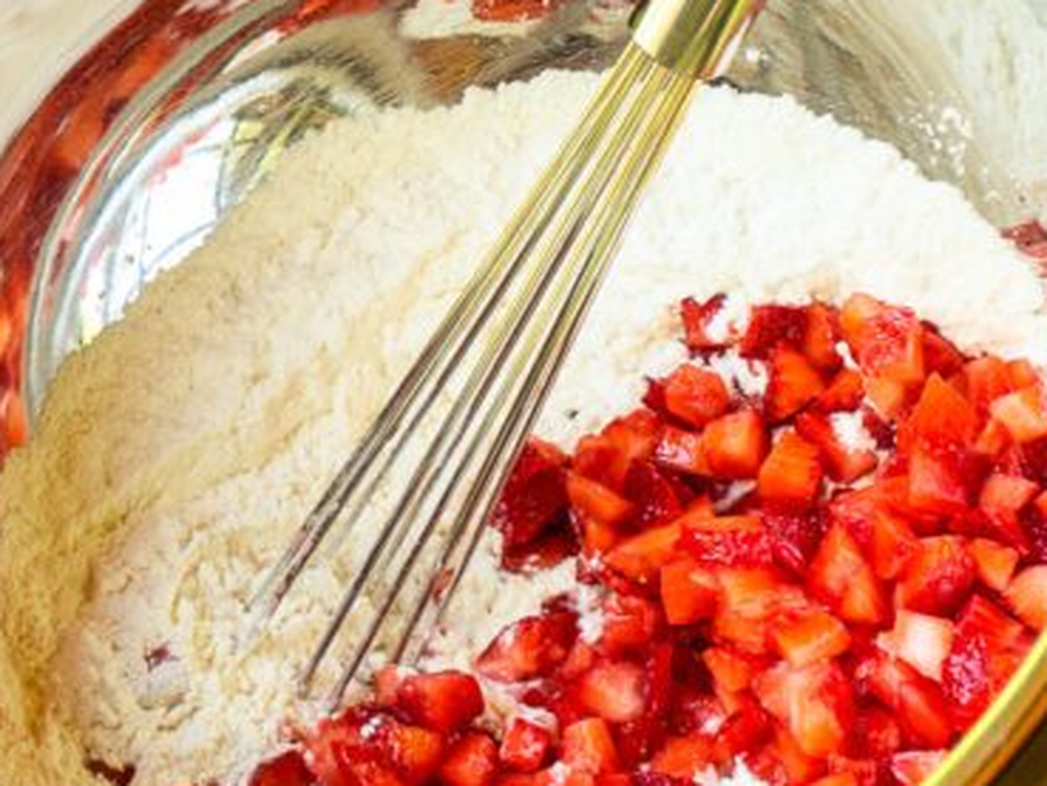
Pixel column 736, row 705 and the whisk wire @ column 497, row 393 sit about 6 centimetres from each other.
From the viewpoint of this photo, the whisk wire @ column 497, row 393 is 68 centimetres away.
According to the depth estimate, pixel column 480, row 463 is 68 centimetres from the camera.
